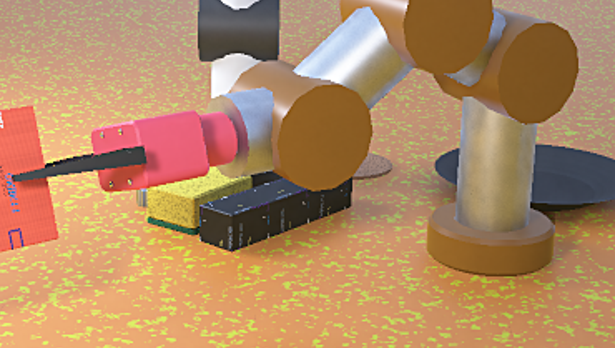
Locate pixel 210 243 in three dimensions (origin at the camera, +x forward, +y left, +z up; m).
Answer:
(1.139, 0.091, -0.066)

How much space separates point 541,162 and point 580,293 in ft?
1.201

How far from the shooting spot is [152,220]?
118.7cm

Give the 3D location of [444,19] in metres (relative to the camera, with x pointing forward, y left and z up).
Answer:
(0.974, -0.111, 0.125)

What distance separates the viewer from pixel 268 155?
97.2 centimetres

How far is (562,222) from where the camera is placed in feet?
4.028

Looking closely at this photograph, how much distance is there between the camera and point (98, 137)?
948 millimetres

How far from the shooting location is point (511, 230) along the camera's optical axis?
1.094 meters

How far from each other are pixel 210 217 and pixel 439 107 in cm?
62.0

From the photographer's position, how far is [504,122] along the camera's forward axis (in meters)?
1.061

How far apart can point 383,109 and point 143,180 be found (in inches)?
31.31

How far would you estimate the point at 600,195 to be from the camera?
129.2 cm

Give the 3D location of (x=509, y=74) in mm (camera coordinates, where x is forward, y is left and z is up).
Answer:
(1024, -171, 85)

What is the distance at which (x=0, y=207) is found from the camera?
2.816ft

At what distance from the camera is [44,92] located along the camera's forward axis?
1692 millimetres
